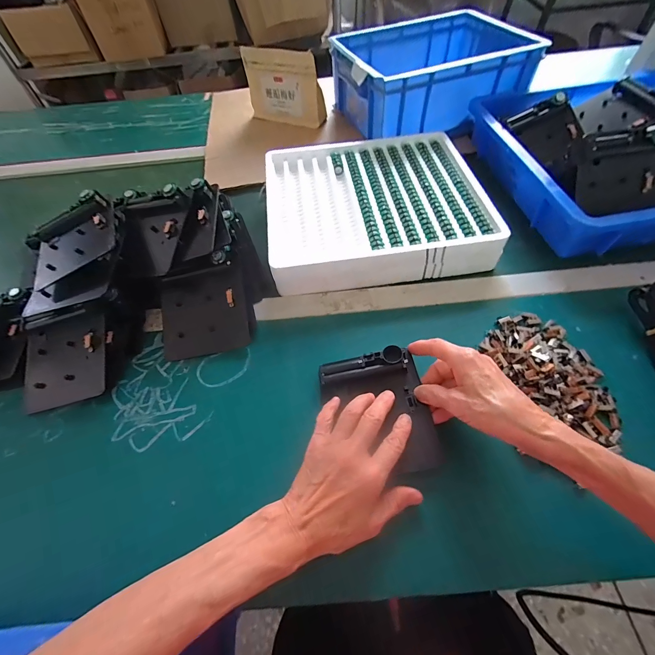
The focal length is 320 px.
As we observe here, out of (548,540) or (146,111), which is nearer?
(548,540)

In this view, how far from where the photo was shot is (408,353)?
37.0cm

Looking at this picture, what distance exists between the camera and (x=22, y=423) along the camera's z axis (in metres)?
0.376

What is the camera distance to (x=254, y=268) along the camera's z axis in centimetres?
47.0

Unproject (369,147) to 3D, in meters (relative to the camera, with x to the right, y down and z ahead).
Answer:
(0.075, -0.322, 0.577)

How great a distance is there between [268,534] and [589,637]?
1.048m

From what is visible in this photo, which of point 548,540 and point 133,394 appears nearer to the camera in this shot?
point 548,540

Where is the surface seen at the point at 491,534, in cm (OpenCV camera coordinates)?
(14.9, 18.8, 29.3)

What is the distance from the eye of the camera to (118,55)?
1.539 m

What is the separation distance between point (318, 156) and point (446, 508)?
0.559m

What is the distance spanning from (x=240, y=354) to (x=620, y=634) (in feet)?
3.781

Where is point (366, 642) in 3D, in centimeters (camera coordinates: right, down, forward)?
(6.2, 50.2, 51.4)

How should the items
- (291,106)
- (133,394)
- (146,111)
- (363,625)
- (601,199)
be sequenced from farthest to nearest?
(146,111) → (291,106) → (363,625) → (601,199) → (133,394)

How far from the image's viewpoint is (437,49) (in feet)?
2.461

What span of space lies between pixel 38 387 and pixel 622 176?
30.79 inches

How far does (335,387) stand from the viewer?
36.5cm

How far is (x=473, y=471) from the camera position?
31.5 cm

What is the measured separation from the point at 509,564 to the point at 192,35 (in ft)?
7.288

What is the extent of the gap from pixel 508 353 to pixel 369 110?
514 millimetres

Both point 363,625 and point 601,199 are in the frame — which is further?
point 363,625

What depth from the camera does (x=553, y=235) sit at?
1.541ft

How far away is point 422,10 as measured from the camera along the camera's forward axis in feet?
5.453

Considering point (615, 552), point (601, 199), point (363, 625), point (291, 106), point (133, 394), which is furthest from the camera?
point (291, 106)
